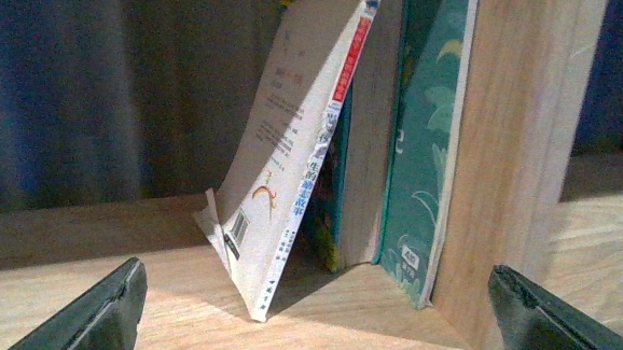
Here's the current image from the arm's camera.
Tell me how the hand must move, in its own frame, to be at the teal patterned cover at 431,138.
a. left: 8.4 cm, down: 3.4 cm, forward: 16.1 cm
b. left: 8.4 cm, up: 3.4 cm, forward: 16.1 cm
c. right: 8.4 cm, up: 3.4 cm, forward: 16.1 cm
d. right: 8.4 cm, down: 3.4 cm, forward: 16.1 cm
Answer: d. right: 8.4 cm, down: 3.4 cm, forward: 16.1 cm
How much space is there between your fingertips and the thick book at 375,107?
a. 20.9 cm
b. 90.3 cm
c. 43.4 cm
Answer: a. 20.9 cm
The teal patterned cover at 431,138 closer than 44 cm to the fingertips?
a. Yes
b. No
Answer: a. Yes
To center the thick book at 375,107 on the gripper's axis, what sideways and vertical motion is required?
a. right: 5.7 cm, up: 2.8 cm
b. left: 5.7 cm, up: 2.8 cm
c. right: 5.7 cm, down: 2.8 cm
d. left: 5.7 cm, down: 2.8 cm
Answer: c. right: 5.7 cm, down: 2.8 cm
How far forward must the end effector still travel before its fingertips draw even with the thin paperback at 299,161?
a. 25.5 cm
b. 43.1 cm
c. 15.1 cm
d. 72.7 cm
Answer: c. 15.1 cm
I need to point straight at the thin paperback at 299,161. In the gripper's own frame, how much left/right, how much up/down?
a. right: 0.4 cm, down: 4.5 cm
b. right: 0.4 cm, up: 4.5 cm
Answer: a. right: 0.4 cm, down: 4.5 cm
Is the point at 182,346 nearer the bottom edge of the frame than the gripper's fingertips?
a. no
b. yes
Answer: b. yes
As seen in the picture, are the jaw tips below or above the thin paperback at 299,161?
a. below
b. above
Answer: a. below
